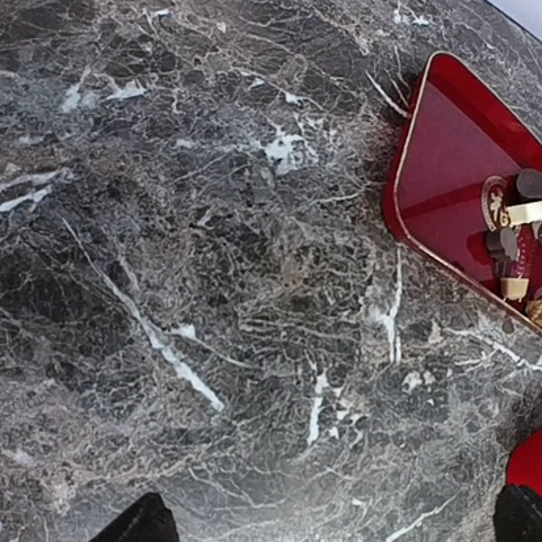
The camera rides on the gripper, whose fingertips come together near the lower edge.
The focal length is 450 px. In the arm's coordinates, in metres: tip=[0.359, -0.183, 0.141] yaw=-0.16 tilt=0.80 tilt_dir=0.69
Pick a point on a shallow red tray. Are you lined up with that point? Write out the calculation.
Shallow red tray: at (465, 139)
Going straight down, the gripper lands at: (183, 430)
Offset right in the image ≈ 0.207 m
Offset up in the image ≈ 0.195 m
Image right, in the arm's axes = (cos(yaw), sin(yaw)) = (cos(-0.16), sin(-0.16)) = (0.987, -0.159)
Image up, in the arm's axes = (-sin(yaw), cos(yaw)) = (0.159, 0.987)
Move = offset right × image right + offset up × image up = 0.207 × (0.987, -0.159) + 0.195 × (0.159, 0.987) = (0.235, 0.160) m
Target = tip + move = (0.359, -0.183) + (0.235, 0.160) = (0.594, -0.023) m
Length of the move = √(0.235² + 0.160²) = 0.284 m
Lined up (within 0.02 m)? 0.284 ≥ 0.02, so no
